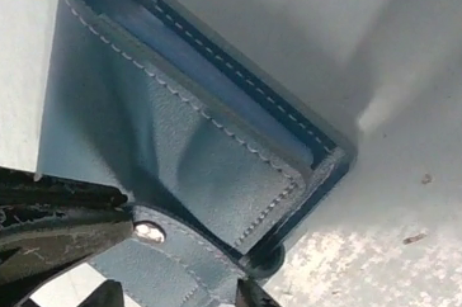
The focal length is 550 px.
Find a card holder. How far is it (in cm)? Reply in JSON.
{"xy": [174, 126], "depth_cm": 12.8}
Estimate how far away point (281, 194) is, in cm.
12.2
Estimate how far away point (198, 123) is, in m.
0.12
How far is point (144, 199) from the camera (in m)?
0.15
